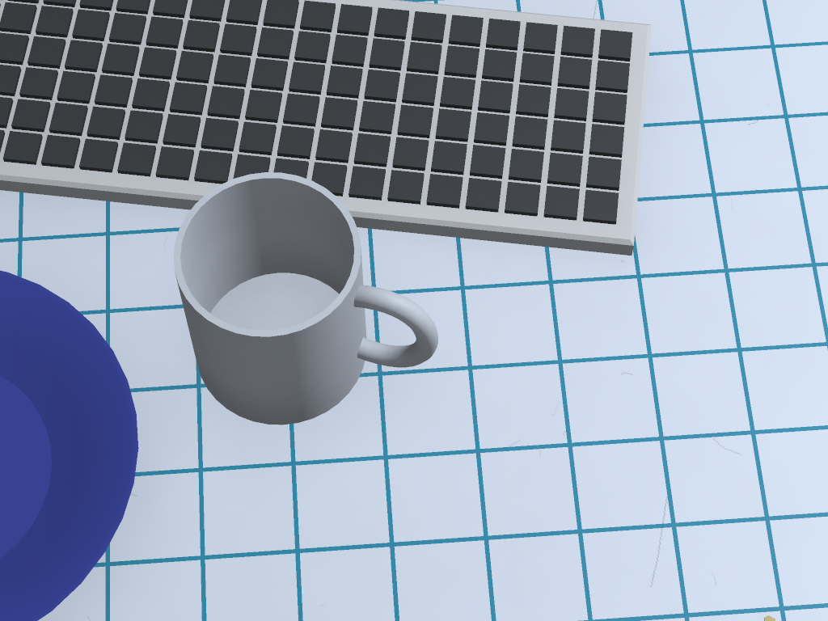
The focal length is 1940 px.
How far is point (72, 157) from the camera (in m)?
0.95
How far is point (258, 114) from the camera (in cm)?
96.4
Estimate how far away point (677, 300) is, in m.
0.94
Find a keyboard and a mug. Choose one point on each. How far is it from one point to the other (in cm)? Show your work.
Keyboard: at (335, 110), depth ≈ 96.5 cm
Mug: at (281, 280), depth ≈ 93.6 cm
Gap in the image plane ≈ 8.9 cm
Depth gap = 96.5 - 93.6 = 2.9 cm
Total distance = √(gap in the image plane² + depth gap²) = √(8.9² + 2.9²) = 9.4 cm
